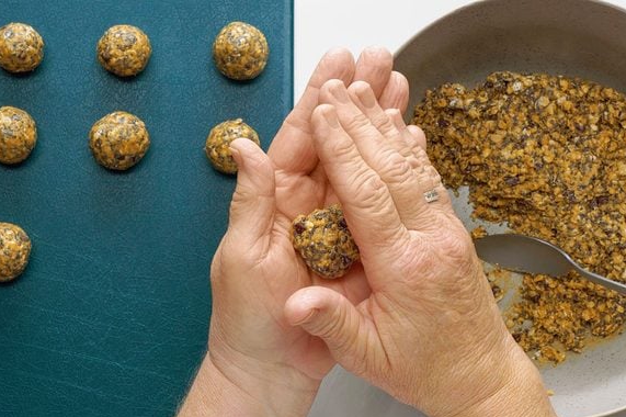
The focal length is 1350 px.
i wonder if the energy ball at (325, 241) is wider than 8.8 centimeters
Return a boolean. False
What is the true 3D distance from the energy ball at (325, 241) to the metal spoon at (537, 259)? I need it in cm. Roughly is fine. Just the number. 16
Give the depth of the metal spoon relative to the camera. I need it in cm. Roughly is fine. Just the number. 78
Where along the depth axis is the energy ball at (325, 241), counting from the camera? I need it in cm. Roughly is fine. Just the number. 68
